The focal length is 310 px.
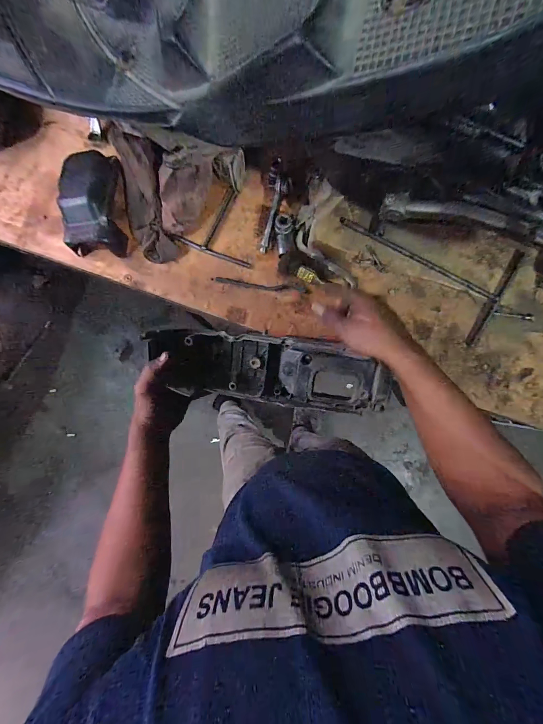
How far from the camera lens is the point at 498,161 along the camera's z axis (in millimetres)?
235

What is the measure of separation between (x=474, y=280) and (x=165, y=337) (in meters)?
0.53

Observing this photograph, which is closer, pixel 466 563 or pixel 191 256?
pixel 466 563

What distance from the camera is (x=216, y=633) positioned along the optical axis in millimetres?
188

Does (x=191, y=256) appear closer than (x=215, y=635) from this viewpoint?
No

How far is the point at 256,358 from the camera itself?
0.49m

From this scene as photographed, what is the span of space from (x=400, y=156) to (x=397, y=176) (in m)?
0.01

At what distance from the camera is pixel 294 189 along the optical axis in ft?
1.88

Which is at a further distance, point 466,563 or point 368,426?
point 368,426

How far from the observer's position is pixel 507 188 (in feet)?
0.79

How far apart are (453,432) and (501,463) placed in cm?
5.1

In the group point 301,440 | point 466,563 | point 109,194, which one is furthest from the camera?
point 301,440

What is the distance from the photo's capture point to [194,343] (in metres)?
0.46

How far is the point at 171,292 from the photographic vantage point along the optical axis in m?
0.58

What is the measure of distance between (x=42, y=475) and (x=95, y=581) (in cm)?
171.5

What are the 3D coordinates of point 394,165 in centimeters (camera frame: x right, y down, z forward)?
(10.2, -16.4, 25.8)

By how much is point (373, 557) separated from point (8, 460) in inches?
74.59

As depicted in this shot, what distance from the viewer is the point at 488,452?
33.3 cm

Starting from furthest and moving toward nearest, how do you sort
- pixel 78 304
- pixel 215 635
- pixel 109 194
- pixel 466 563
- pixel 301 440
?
pixel 78 304
pixel 301 440
pixel 109 194
pixel 466 563
pixel 215 635

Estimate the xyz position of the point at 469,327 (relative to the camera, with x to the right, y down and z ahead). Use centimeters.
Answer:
(34.9, -6.2, 55.0)

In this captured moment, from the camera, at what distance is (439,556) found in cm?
21.6

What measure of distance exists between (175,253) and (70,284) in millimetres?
1072

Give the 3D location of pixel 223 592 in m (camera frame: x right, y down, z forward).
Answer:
(-0.033, 0.156, 0.212)
